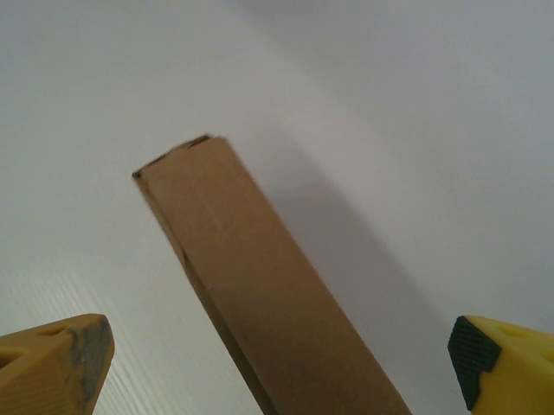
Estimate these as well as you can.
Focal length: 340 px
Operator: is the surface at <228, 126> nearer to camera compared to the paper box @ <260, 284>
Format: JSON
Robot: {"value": false}
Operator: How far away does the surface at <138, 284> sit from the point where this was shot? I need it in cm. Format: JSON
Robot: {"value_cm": 23.6}
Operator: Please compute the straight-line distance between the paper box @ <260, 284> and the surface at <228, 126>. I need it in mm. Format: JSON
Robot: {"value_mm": 178}
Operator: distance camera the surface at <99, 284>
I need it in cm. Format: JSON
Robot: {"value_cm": 23.6}
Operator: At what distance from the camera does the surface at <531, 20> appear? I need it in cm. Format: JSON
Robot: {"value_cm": 30.7}
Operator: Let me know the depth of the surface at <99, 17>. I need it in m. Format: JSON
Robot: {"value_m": 0.311}
